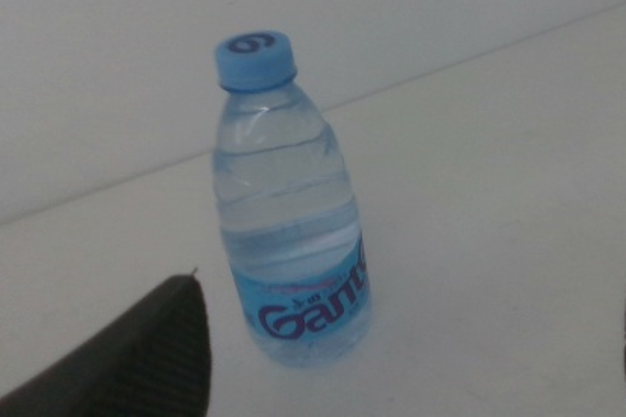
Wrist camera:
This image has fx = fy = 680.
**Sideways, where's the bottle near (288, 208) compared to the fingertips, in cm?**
Left by 4.9 cm.

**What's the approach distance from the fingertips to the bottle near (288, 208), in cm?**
About 16.5 cm.

